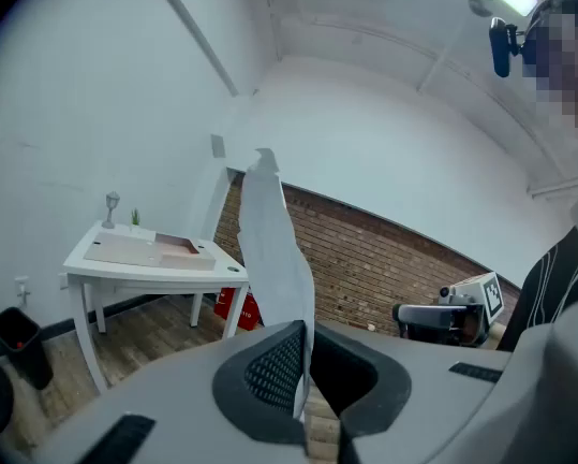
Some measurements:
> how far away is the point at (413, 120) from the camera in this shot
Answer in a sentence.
It's 1.2 m away.
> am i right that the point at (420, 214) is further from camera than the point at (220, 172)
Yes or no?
No.
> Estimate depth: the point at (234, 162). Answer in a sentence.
I'd say 1.5 m.
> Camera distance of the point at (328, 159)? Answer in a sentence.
It's about 1.3 m away.
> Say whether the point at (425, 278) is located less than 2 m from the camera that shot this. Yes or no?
Yes.
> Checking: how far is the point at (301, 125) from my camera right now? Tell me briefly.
About 1.3 m.
